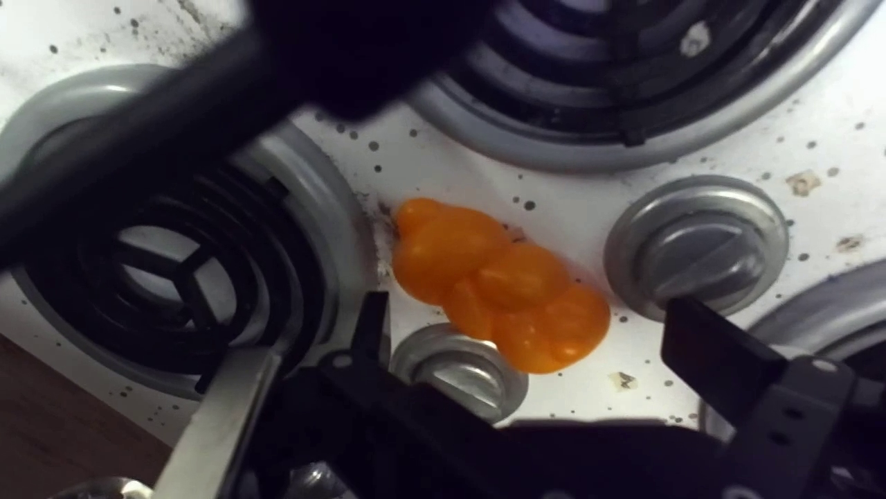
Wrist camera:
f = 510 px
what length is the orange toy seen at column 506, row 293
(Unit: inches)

Approximately 3.0 in

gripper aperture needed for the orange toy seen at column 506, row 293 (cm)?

Approximately 3.4 cm

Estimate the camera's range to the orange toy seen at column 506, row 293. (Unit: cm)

Approximately 15.3 cm

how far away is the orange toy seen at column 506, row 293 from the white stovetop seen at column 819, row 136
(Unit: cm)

Approximately 9.8 cm

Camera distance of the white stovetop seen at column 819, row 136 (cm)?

Approximately 14.2 cm

